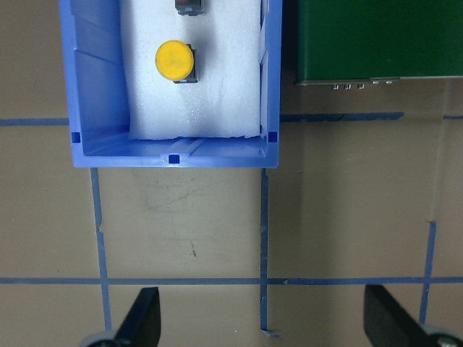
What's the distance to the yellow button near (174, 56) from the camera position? Approximately 33 cm.
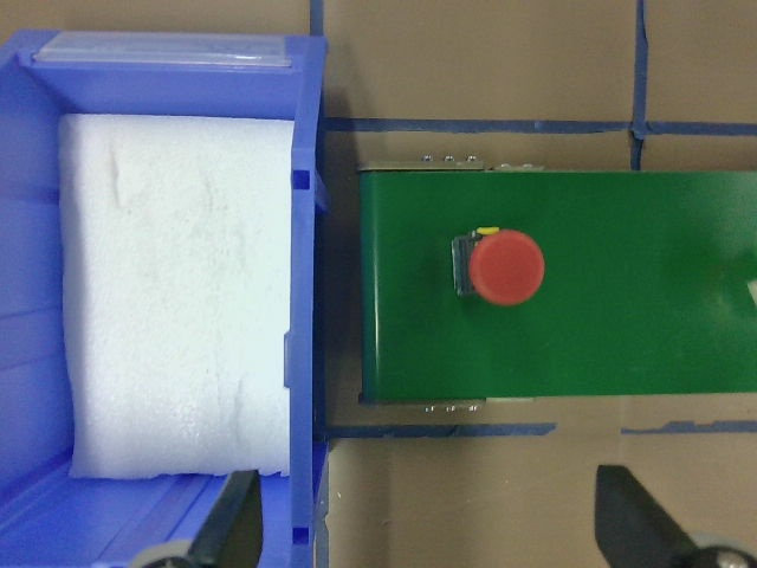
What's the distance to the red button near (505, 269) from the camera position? Approximately 31 cm.
